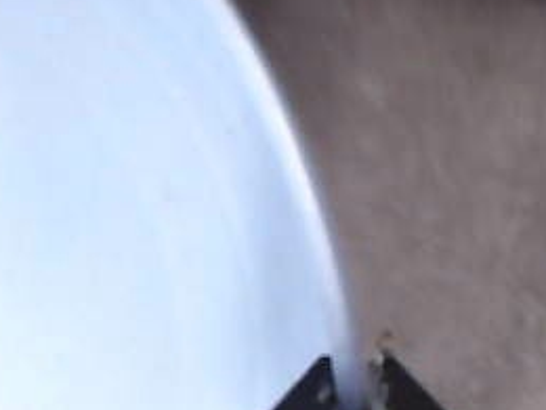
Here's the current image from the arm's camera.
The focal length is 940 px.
Taking depth into account, the spot at (49,320) and the spot at (267,360) are 4.7 centimetres apart.
Between the spot at (349,7) and the spot at (246,362), the one more in the foreground is the spot at (246,362).
The spot at (500,80) is at a depth of 23.7 centimetres.
